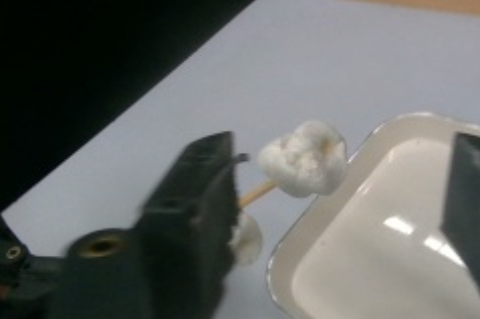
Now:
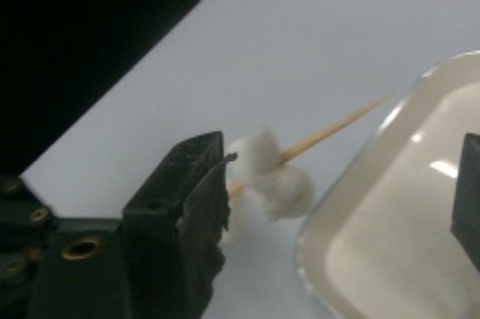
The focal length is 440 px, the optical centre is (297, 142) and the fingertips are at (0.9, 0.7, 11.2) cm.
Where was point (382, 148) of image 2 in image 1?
[338, 190]
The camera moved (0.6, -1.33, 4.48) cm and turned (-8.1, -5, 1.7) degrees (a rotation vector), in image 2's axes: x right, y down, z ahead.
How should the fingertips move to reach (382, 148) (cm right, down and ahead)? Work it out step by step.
Same point in image 1: (338, 190)
Lens distortion: small
Corrected for the turn = (338, 190) rotated by (8.1, 5, -1.7) degrees = (377, 126)
Disparity in y = 126 - 148 = -22 px
Pixels from centre = 126 - 142 = -16 px
Depth = (focal length * move down - pixels from centre * move ahead) / disparity = (440 * (-1.33) - (-16) * 4.48) / (-22) = (-585.2 - (-71.68)) / (-22) = -513.52 / (-22) = 23.3 cm
Right of the camera = (x - centre x) * depth / focal length = (382 - 297) * 23.3 / 440 = 4.5 cm
Down from the camera = (y - centre y) * depth / focal length = (148 - 142) * 23.3 / 440 = 0.3 cm
Offset = (right, down, depth) - fingertips = (4.5, 0.3, 23.3) - (0.9, 0.7, 11.2) = (3.6, -0.4, 12.1) cm
Would the fingertips close on that exact spot? no
